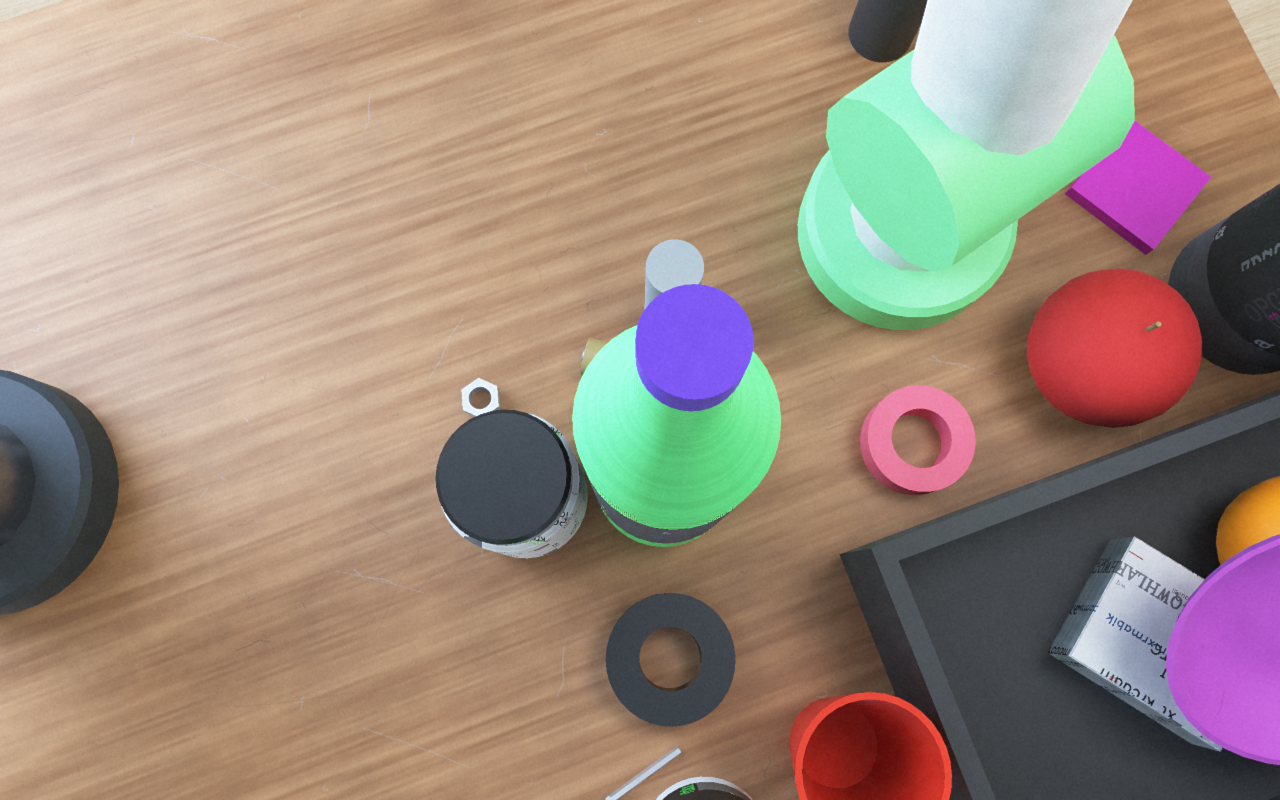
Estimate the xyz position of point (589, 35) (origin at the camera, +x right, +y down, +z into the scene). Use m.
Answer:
(-0.030, -0.216, 0.600)

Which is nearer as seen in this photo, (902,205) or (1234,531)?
(902,205)

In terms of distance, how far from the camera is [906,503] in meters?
0.549

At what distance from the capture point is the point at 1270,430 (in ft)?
1.816

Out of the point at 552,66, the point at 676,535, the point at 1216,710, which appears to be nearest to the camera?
the point at 676,535

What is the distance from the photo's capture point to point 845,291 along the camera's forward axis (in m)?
0.539

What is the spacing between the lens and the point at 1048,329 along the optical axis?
0.513 metres

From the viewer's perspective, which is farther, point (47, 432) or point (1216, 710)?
point (47, 432)

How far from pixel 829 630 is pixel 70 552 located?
393 mm

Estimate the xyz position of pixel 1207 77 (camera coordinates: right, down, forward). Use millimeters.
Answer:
(335, -190, 596)

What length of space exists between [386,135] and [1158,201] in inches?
17.44

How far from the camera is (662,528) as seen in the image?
0.396 metres

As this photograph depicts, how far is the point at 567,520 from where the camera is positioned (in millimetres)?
466

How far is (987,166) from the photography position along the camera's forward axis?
0.403 m

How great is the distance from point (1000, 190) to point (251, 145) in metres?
0.416

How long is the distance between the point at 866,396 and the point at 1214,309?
18.4cm

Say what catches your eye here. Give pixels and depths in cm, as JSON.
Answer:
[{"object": "cup", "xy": [868, 751], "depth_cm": 52.0}, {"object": "tile", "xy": [1139, 188], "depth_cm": 57.3}]

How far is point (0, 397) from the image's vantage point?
1.714 feet
